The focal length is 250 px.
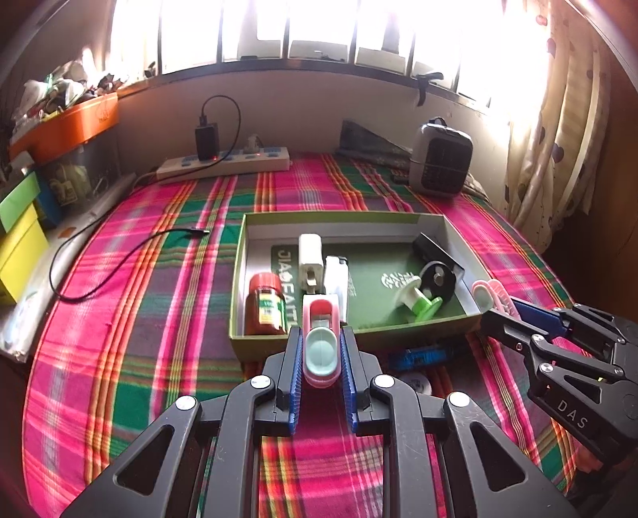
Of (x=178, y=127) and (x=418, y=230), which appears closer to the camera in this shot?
(x=418, y=230)

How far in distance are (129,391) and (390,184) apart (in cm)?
47.4

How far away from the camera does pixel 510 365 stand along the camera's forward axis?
0.172 metres

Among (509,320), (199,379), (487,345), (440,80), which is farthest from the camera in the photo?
(440,80)

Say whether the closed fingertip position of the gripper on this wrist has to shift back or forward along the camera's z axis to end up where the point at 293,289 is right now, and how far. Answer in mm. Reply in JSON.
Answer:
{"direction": "forward", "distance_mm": 88}

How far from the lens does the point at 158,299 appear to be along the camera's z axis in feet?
0.649

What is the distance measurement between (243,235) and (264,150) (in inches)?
11.52

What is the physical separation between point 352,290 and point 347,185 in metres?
0.231

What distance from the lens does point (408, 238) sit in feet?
0.935

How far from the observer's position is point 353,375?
80 millimetres

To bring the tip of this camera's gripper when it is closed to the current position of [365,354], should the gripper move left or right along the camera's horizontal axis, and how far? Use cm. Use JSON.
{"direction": "right", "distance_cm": 1.9}

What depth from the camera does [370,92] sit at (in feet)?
1.382

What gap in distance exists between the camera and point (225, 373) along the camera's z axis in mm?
158

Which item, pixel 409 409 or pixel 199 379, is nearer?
pixel 409 409

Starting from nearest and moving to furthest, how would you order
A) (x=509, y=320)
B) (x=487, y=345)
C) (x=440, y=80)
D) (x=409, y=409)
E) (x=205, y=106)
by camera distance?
(x=409, y=409), (x=509, y=320), (x=487, y=345), (x=205, y=106), (x=440, y=80)

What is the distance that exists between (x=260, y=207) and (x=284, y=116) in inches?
10.53

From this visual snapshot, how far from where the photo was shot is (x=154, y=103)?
1.136ft

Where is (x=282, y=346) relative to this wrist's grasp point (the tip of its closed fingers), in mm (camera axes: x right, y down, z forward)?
(-23, 15, 23)

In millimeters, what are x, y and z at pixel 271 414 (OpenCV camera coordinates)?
(-15, 45, 66)

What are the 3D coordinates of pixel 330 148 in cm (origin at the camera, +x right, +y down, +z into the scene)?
(2.7, -27.5, 50.5)

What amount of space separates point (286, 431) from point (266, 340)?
8.6 centimetres

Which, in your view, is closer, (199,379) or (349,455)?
(349,455)

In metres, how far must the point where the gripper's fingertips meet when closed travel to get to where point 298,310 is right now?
0.075

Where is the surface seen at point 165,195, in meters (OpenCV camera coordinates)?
(-0.256, -0.126, 0.341)

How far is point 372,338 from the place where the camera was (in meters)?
0.163

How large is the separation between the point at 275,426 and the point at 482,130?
30.11 inches

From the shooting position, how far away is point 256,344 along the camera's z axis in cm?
14.7
